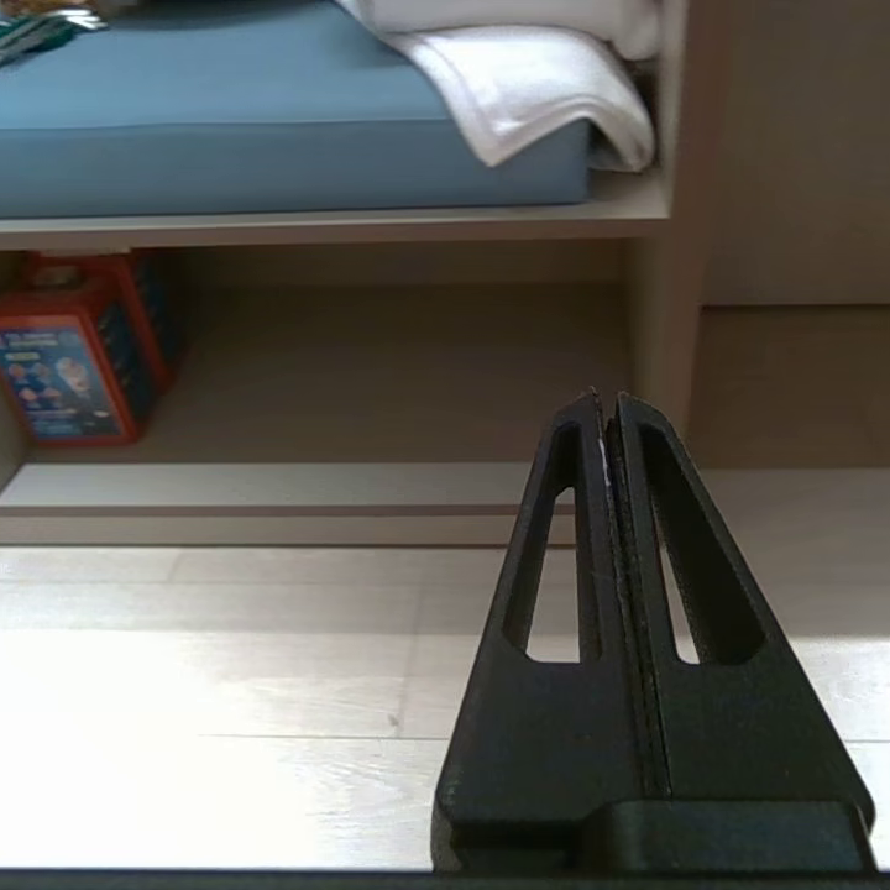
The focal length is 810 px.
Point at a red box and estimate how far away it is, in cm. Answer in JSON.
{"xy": [57, 341], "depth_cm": 92.0}
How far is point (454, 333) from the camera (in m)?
1.187
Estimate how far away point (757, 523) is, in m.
0.996
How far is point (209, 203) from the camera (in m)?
0.715
